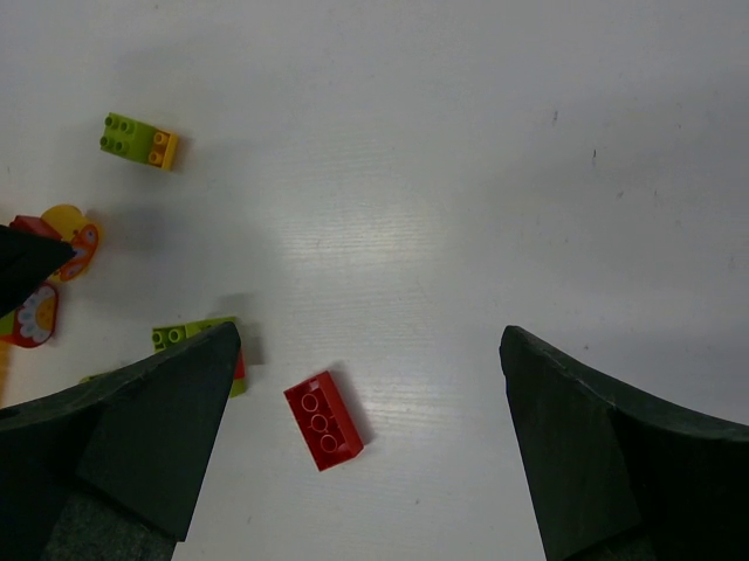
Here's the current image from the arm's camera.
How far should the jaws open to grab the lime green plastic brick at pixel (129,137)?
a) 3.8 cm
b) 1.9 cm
a
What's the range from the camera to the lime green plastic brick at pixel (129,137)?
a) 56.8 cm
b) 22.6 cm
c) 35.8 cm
c
